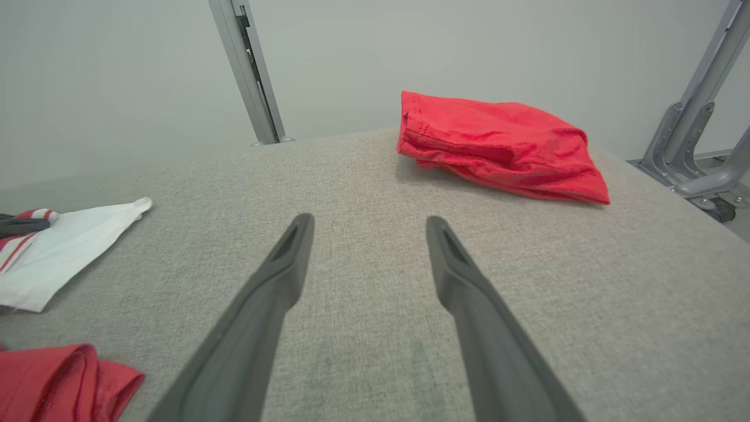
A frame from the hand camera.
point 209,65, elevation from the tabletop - 3.2 centimeters
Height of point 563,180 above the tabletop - 1.8 centimeters
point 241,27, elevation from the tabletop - 8.7 centimeters
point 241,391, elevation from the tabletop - 8.8 centimeters
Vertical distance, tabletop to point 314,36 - 6.1 centimeters
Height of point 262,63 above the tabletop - 2.5 centimeters
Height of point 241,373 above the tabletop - 8.9 centimeters
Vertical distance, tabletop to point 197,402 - 9.1 centimeters
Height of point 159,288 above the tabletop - 0.0 centimeters
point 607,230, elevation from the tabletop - 0.0 centimeters
